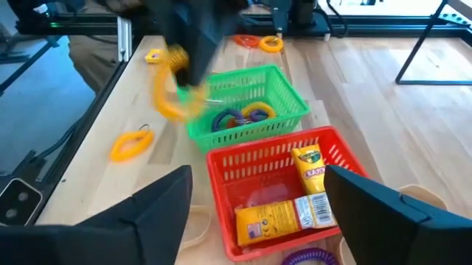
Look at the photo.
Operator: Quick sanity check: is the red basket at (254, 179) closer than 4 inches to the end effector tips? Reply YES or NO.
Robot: NO
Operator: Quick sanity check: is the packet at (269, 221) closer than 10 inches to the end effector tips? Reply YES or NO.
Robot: YES
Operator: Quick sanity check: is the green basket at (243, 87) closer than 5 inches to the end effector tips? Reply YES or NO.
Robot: NO
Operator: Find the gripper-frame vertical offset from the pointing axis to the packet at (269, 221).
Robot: 4.3 inches down
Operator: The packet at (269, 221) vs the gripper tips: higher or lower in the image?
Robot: lower
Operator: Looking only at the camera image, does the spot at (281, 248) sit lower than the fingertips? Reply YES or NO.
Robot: YES
